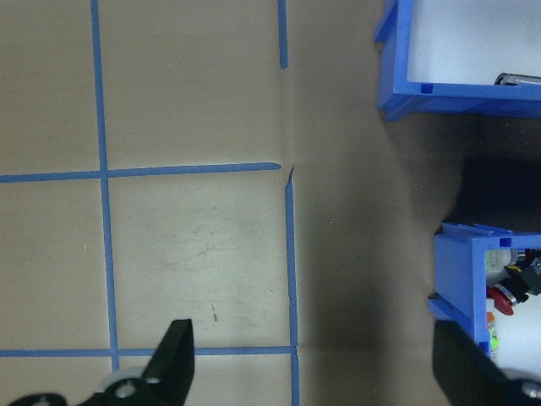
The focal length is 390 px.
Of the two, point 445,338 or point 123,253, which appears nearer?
point 445,338

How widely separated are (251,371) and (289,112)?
338mm

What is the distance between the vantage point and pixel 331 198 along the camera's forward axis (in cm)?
49.4

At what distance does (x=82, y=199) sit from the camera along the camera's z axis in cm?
51.8

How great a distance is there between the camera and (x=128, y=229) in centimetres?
51.5

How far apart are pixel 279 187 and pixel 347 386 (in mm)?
271

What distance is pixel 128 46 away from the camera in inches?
19.90

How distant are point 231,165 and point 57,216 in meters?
0.244

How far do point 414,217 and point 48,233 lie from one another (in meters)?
0.479

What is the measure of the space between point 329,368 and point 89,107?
46.0 centimetres

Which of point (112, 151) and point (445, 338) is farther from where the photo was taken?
point (112, 151)

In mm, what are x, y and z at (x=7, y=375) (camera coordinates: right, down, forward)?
(-368, 237, 536)

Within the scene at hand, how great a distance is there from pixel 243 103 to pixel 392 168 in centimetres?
20.5

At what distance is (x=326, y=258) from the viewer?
49.8 cm

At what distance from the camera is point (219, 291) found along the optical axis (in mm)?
510

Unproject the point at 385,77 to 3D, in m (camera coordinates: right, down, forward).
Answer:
(0.128, -0.146, 0.452)

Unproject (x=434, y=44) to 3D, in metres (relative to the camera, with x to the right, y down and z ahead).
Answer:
(0.194, -0.193, 0.474)

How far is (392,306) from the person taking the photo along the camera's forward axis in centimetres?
49.4

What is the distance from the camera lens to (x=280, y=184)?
0.498 m

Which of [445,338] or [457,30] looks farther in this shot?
[457,30]

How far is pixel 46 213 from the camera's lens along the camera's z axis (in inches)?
20.57
